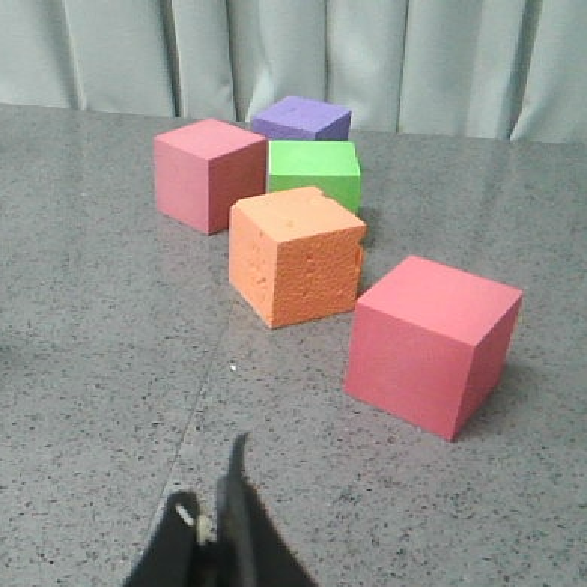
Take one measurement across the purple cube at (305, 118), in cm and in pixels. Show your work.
Physical size ≈ 7.7 cm
Edge pixels: (253, 117), (349, 119)
Size in pixels = √((349 − 253)² + (119 − 117)²) = 96 px
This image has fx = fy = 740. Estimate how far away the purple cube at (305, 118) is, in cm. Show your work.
Distance from the camera = focal length × physical size / size in pixels = 740 × 7.7 / 96 = 59.4 cm
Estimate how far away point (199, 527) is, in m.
0.100
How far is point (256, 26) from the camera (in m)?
0.706
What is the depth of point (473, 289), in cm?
37.5
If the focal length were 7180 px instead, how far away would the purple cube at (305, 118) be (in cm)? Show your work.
Distance from the camera = focal length × physical size / size in pixels = 7180 × 7.7 / 96 = 575.9 cm
